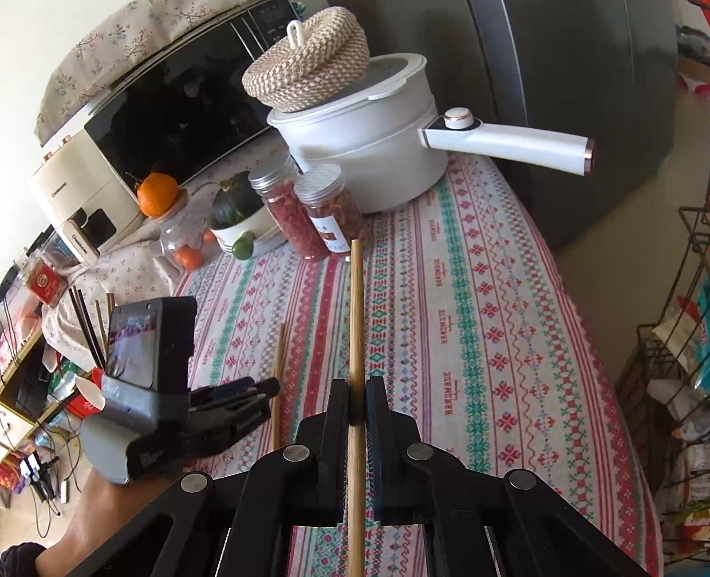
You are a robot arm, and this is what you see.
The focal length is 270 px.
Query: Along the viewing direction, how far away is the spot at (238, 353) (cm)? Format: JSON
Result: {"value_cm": 39.6}
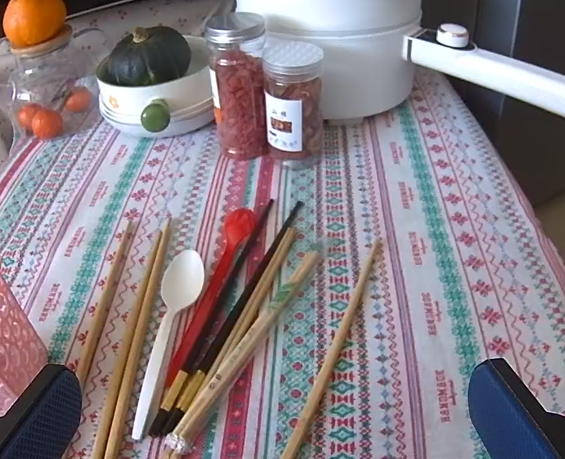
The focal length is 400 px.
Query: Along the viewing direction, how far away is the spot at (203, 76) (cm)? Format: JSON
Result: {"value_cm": 50.3}
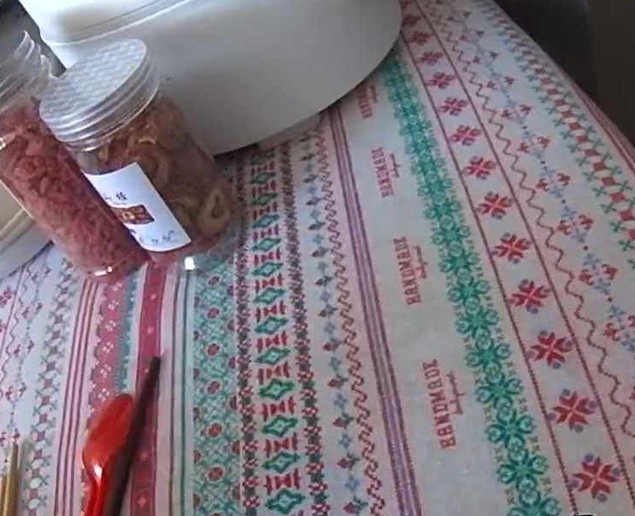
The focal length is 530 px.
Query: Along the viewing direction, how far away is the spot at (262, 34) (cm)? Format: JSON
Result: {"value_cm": 32.7}
